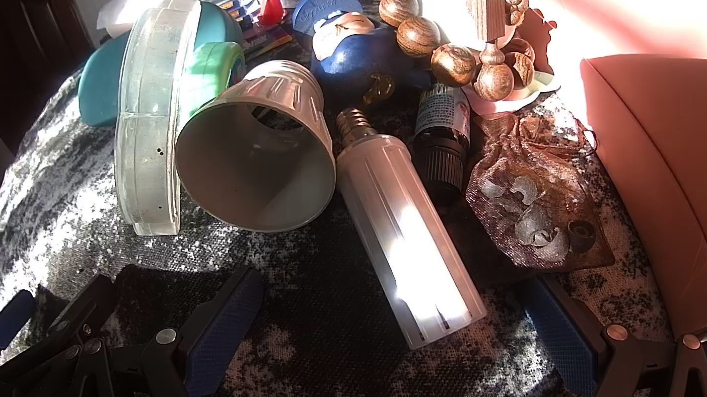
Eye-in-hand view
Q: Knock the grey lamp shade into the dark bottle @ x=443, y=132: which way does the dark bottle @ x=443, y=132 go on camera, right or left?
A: right
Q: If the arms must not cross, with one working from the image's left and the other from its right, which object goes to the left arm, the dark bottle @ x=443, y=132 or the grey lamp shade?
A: the grey lamp shade
